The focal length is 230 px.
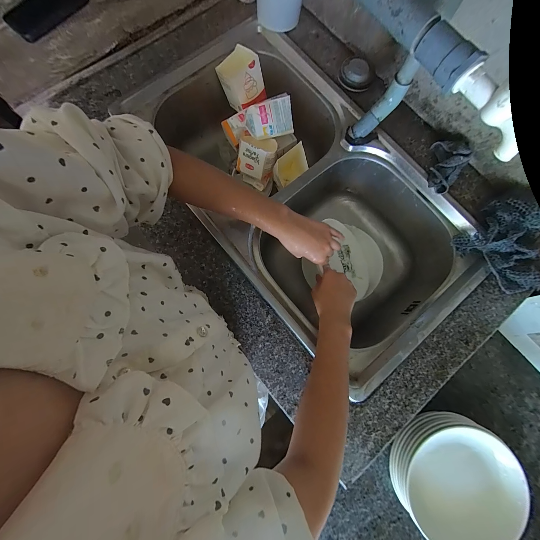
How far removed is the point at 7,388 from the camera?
125mm

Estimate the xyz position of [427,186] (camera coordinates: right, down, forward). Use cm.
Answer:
(31.8, -17.0, 46.2)

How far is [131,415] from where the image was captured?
0.148 m

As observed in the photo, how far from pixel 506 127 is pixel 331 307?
0.963 ft

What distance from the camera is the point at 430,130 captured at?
1.602 ft

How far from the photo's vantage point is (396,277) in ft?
1.890

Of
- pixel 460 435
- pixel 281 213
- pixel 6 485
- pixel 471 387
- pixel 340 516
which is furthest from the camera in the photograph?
pixel 471 387

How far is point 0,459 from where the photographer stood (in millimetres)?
114

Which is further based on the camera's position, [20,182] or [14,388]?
[20,182]

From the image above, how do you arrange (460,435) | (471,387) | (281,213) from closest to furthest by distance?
(281,213)
(460,435)
(471,387)

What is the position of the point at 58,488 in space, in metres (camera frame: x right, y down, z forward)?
(-0.104, 0.107, 0.112)

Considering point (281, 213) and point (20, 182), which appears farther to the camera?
point (281, 213)

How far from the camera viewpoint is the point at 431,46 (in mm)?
234

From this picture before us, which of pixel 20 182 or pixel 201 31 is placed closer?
pixel 20 182

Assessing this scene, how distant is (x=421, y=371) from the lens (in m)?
0.400

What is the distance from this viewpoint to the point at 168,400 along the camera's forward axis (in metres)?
0.162

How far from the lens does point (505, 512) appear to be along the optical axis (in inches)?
14.99

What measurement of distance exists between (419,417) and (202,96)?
2.723ft

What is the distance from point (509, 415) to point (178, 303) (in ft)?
2.404

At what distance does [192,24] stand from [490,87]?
615mm

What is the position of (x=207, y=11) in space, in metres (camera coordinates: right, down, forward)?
(-0.143, -0.595, 0.526)

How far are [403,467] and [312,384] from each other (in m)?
0.269

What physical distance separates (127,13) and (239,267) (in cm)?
62.4
